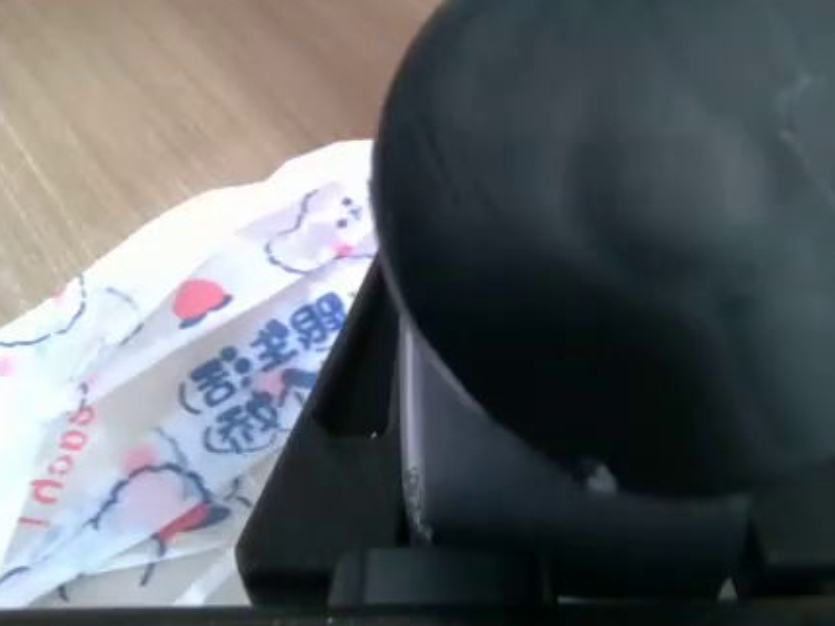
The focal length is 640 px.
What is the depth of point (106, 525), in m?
0.311
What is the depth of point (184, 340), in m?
0.339
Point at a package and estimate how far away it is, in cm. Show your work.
Pixel: (53, 478)
Endpoints: (50, 298), (225, 550)
Span in the image = √((225 - 50)² + (550 - 298)²) = 307 px
Real span ≈ 15.0 cm
Depth = focal length · real span / span in the image = 640 · 15.0 / 307 = 31.3 cm
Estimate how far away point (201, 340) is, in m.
0.344
